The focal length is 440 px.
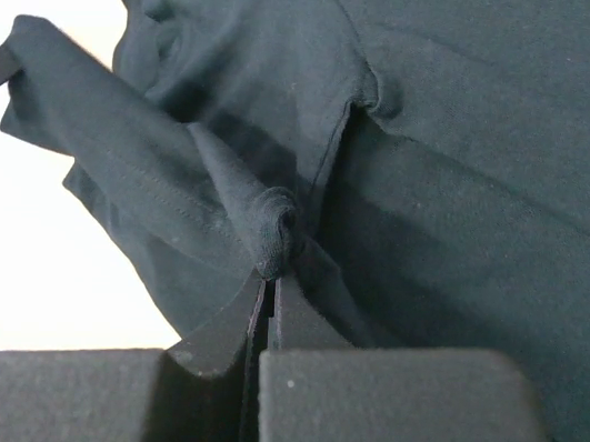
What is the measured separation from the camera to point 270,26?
0.201 m

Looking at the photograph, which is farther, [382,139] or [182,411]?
[382,139]

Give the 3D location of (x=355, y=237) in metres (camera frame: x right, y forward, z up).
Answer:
(0.023, 0.173, -0.006)

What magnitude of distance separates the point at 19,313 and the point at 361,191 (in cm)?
43.2

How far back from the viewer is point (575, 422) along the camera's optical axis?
5.00 inches

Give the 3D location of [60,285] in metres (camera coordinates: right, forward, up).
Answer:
(-0.205, 0.380, -0.057)

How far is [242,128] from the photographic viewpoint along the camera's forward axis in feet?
0.712

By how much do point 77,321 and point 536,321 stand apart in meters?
0.340

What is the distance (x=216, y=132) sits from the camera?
0.229 meters

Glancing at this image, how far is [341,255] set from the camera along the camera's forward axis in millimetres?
177

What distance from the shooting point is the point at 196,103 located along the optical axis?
0.241m

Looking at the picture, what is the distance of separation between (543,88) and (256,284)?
0.103 metres

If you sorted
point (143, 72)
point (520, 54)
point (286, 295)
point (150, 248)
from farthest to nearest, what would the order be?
point (143, 72) → point (150, 248) → point (520, 54) → point (286, 295)

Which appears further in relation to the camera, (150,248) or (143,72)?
(143,72)

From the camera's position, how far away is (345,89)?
0.159 metres

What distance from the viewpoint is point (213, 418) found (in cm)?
5.2

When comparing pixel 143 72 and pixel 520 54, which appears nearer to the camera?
pixel 520 54

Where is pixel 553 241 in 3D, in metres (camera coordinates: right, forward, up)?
(0.077, 0.130, -0.006)

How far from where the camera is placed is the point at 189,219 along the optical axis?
18.6 cm

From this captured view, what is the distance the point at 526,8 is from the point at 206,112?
156mm

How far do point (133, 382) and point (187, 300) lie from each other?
20.8 cm

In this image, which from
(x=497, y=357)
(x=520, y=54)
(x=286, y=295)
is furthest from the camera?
(x=520, y=54)

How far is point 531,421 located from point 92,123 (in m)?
0.202
